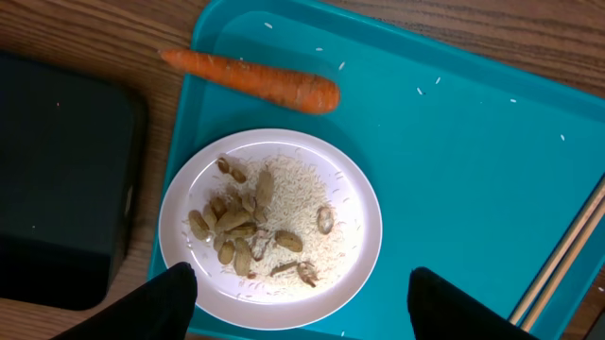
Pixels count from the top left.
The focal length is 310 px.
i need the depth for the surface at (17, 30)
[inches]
8.8

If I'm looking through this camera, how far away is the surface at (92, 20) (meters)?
0.225

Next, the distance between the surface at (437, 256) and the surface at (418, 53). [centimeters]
18.9

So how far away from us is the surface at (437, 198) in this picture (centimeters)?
28.1

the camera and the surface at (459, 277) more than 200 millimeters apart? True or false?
True.

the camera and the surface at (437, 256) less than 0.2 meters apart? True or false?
False.

